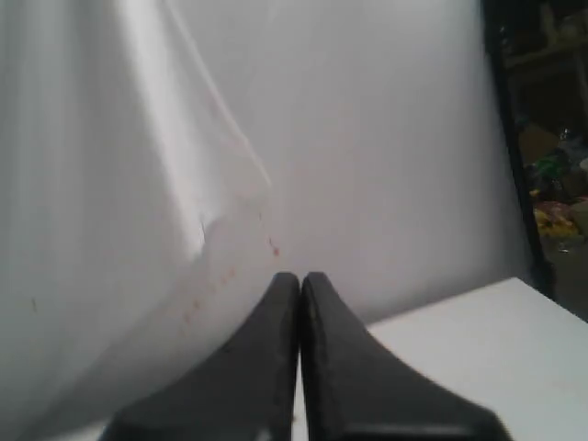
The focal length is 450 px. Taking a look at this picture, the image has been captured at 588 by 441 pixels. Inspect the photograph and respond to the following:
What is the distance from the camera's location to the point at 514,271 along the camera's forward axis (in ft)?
2.47

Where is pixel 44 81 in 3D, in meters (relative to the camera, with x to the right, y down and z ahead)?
(-0.393, -0.189, 0.723)

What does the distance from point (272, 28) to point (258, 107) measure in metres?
0.12

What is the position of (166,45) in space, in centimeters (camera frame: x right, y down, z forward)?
(-19.2, -23.7, 69.4)

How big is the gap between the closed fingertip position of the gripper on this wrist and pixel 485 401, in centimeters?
44.7

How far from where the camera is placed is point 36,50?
0.72m

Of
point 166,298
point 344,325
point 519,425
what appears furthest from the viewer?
point 166,298

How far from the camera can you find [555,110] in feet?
11.13

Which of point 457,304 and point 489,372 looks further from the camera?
point 457,304

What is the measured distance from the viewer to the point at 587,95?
333.4 cm

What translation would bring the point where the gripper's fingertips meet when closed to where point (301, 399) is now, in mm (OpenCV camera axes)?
(10, 225, 475)

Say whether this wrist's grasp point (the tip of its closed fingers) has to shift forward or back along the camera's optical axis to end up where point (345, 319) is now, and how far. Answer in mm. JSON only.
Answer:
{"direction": "back", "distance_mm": 29}

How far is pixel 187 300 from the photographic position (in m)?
0.77

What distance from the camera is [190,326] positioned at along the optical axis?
0.77m

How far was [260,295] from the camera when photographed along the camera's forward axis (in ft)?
2.50

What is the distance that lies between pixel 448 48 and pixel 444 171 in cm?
18.9

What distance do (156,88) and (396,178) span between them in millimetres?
399

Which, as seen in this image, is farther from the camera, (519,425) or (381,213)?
(381,213)

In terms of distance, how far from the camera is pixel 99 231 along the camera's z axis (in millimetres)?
751

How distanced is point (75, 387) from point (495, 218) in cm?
77.0

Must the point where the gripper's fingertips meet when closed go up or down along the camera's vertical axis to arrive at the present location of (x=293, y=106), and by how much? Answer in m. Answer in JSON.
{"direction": "up", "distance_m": 0.183}

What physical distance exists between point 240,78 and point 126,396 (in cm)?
57.5

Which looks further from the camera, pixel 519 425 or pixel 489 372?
pixel 489 372

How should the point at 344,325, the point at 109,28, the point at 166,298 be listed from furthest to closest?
1. the point at 166,298
2. the point at 109,28
3. the point at 344,325

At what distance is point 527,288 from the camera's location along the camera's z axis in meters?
0.67

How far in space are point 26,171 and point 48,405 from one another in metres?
0.41

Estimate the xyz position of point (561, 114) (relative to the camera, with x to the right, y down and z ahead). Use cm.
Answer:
(199.0, -64.2, 338.6)
